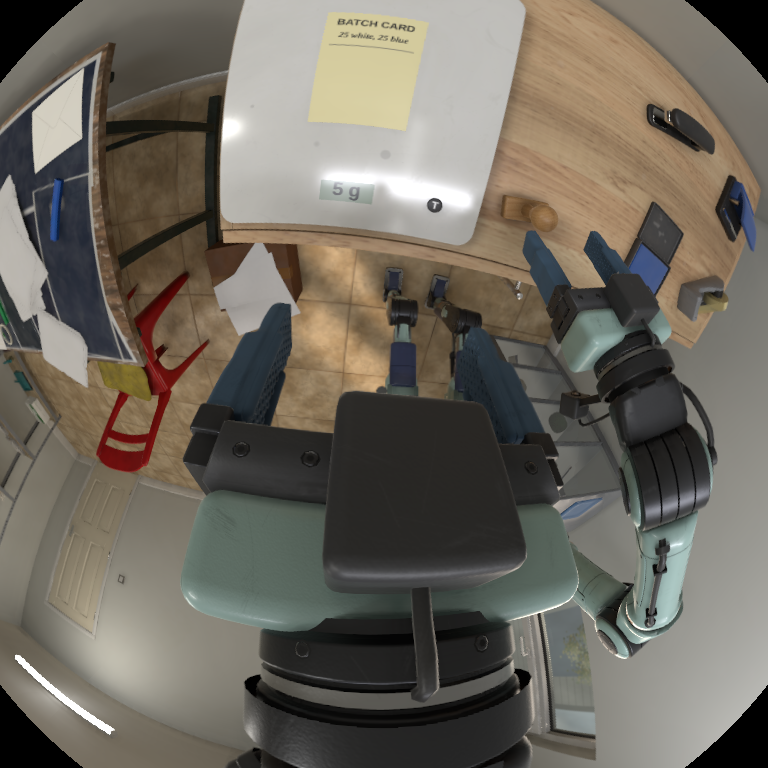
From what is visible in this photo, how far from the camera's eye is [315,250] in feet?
3.549

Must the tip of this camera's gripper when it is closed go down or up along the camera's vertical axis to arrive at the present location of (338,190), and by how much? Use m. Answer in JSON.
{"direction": "up", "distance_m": 0.188}

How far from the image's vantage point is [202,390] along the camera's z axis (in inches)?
62.57

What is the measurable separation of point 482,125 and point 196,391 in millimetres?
1913

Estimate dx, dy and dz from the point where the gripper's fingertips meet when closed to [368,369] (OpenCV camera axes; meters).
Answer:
(-0.078, -0.049, 1.359)

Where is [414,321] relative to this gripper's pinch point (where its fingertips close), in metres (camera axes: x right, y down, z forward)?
(0.089, -0.151, 0.664)

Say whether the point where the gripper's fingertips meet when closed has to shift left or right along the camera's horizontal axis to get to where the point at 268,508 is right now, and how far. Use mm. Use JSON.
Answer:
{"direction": "left", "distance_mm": 22}

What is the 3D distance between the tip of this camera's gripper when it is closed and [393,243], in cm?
23.7

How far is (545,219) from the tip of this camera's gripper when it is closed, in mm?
242

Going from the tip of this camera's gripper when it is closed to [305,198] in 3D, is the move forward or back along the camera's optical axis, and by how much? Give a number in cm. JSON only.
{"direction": "forward", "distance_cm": 12.2}

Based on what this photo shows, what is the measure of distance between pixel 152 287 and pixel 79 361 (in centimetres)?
78.4

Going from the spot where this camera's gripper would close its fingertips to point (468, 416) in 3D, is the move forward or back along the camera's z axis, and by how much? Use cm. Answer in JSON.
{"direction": "back", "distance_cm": 10.0}

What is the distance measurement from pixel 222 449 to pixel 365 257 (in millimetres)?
1174

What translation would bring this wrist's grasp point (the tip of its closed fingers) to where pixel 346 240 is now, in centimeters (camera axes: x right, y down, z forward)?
(-4.4, -15.2, 17.8)

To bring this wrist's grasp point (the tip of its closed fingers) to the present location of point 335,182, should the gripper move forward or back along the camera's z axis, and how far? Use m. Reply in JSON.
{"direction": "forward", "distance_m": 0.112}

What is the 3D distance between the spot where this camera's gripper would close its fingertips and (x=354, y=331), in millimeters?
1227

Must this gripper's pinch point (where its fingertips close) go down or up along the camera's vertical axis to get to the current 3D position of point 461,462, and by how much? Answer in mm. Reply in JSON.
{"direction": "down", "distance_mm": 39}

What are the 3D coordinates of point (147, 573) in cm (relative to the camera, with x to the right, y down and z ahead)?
(-229.6, 183.9, 176.4)

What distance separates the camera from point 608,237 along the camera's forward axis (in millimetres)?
308

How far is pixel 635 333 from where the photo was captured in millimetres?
154
